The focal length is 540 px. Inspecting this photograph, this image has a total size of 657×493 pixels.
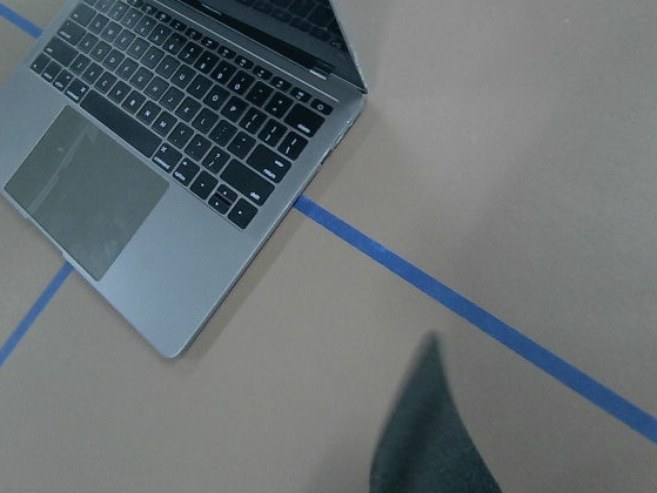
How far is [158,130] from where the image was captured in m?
0.40

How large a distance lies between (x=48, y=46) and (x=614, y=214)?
46.2 centimetres

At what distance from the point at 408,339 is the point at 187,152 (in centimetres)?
20.5

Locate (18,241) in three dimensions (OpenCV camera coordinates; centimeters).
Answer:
(-24.3, -0.4, 42.1)

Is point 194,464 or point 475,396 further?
point 194,464

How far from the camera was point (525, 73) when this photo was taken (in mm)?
330

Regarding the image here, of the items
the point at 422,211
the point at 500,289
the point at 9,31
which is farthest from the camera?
the point at 9,31

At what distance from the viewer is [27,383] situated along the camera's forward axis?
382 millimetres

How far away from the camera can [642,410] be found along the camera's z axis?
0.27 meters

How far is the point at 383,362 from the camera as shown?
1.014ft

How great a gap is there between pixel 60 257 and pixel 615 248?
0.37m

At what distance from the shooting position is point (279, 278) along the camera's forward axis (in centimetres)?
34.4

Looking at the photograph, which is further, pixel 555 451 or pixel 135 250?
pixel 135 250

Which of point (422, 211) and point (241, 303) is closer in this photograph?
point (422, 211)

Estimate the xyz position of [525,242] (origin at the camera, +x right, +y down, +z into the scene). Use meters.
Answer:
(0.110, -0.002, 0.303)

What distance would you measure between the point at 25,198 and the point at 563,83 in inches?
15.72

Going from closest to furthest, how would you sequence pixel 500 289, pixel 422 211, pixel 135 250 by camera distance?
1. pixel 500 289
2. pixel 422 211
3. pixel 135 250

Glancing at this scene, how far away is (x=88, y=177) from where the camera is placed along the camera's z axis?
1.349 ft

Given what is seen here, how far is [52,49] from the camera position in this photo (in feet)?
1.52

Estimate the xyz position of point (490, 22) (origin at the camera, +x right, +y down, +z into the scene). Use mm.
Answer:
(104, -144, 346)

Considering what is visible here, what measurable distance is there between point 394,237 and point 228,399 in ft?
0.46

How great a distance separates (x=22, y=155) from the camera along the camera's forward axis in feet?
1.45

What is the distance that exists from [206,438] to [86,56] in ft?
1.07
